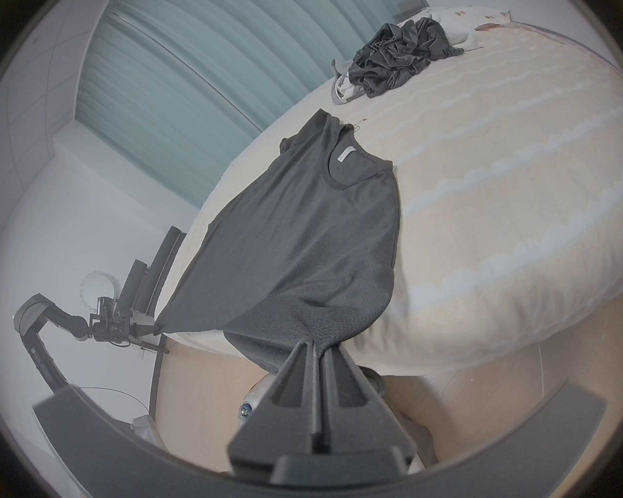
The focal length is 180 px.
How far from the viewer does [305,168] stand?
318mm

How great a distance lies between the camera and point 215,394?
84.1cm

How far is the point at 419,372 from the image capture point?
0.132 m

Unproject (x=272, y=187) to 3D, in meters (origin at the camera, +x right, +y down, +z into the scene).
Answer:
(-0.084, -0.133, 0.368)

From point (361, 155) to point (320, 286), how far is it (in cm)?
19.3

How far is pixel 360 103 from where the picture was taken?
0.343 metres

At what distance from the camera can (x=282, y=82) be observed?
1.134 metres

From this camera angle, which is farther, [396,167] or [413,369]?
[396,167]

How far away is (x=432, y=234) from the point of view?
0.410 feet

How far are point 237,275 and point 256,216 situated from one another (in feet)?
0.424

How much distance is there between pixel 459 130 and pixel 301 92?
5.290 feet

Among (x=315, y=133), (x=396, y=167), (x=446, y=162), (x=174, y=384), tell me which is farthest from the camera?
(x=174, y=384)

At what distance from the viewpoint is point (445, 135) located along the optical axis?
15.2 centimetres

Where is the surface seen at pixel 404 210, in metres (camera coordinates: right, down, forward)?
(0.087, -0.036, 0.152)

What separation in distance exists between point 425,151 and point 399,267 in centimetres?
14.0

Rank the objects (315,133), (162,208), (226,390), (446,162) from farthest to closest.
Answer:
1. (162,208)
2. (226,390)
3. (315,133)
4. (446,162)

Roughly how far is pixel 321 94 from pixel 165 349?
2.869 m

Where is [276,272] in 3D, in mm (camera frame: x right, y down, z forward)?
(-43, 29, 219)

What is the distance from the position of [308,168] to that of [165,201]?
265.6cm

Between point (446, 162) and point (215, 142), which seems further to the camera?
point (215, 142)

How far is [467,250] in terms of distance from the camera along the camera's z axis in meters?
0.102

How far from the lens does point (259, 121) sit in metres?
1.420

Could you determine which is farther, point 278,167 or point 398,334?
point 278,167
